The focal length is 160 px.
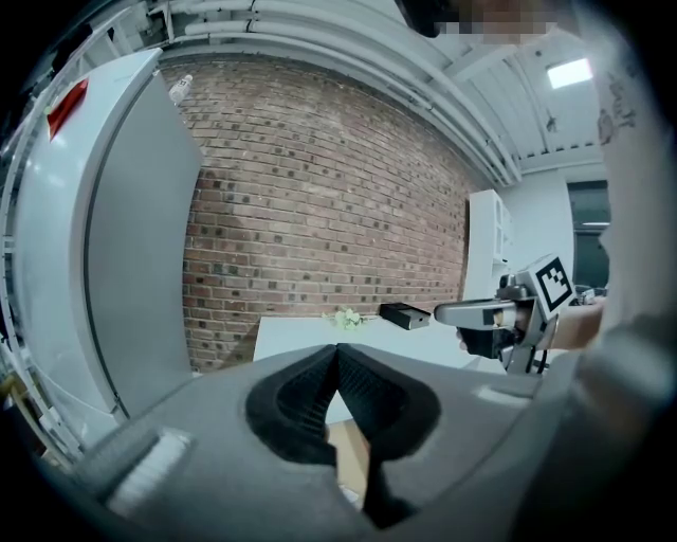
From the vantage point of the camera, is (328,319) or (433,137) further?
(433,137)

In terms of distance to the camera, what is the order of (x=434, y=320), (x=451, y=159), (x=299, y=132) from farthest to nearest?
(x=451, y=159)
(x=434, y=320)
(x=299, y=132)

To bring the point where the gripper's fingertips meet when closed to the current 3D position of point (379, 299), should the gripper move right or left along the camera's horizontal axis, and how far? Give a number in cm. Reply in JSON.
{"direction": "right", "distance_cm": 25.8}

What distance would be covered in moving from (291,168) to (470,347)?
958mm

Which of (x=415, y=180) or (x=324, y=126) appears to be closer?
(x=324, y=126)

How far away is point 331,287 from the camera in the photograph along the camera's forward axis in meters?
0.892

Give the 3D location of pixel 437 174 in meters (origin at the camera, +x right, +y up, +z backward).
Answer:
(0.891, 0.858, -1.189)

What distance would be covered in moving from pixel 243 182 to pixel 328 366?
2.895ft

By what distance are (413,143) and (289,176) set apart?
3.531ft

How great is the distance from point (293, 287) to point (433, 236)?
114.7 centimetres

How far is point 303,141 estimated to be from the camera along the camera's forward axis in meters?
0.743

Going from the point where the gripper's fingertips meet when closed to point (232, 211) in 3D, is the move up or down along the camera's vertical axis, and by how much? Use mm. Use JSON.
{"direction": "up", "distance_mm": 330}

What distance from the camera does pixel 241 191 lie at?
0.664 m

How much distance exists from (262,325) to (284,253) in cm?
36.1

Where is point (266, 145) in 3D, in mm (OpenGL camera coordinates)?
(-383, 649, -674)

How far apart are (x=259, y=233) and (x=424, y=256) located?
1.157m

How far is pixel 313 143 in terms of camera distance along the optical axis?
76.6 centimetres

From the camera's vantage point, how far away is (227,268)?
0.678 meters

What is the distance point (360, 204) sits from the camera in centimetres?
91.2

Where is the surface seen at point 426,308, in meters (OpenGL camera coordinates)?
(0.749, -0.341, -1.242)

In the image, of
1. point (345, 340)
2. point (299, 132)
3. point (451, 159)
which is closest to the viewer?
point (345, 340)

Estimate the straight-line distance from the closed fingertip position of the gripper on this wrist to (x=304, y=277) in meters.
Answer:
0.742

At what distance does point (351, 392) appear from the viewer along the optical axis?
8.0 cm

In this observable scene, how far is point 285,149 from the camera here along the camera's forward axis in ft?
2.345

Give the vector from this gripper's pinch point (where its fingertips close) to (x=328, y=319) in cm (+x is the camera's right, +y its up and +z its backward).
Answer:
(-6.7, -22.9, -75.7)

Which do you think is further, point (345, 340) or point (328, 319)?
point (328, 319)

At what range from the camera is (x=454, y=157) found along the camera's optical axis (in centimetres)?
131.6
